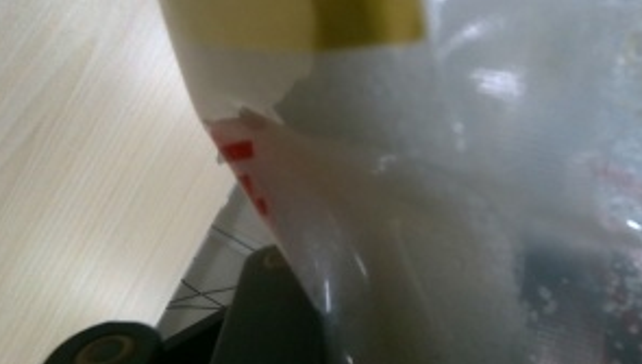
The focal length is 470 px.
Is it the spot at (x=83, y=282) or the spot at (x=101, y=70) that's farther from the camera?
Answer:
The spot at (x=83, y=282).
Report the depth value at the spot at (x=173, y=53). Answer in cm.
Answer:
31.2 cm.
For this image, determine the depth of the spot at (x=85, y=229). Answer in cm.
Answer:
33.6 cm.
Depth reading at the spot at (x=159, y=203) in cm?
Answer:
41.9 cm.
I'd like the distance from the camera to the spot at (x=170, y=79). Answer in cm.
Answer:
32.7 cm.
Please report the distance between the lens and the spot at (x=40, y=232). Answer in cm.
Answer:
29.2 cm.
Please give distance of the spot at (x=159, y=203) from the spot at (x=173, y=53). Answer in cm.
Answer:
15.3 cm.
